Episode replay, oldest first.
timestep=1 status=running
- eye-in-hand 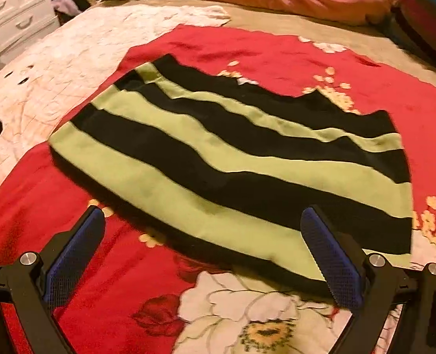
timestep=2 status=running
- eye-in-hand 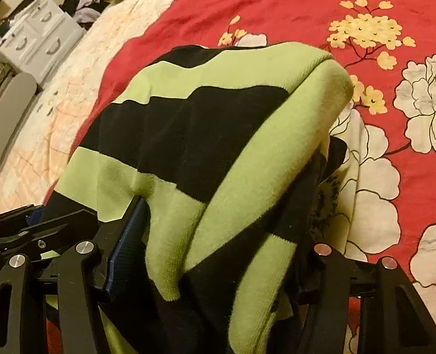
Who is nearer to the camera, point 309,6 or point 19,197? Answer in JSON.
{"value": "point 309,6"}
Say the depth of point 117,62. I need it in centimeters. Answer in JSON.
{"value_cm": 31.2}
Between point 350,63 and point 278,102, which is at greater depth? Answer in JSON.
{"value": "point 350,63"}
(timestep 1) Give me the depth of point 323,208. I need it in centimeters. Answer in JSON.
{"value_cm": 20.3}
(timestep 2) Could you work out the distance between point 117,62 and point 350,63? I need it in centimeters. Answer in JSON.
{"value_cm": 31.4}
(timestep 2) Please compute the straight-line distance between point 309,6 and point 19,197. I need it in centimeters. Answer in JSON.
{"value_cm": 63.2}
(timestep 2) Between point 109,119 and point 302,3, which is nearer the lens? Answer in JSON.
{"value": "point 109,119"}
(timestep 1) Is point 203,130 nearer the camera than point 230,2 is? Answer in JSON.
{"value": true}
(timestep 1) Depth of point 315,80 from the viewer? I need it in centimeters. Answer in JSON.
{"value_cm": 37.0}
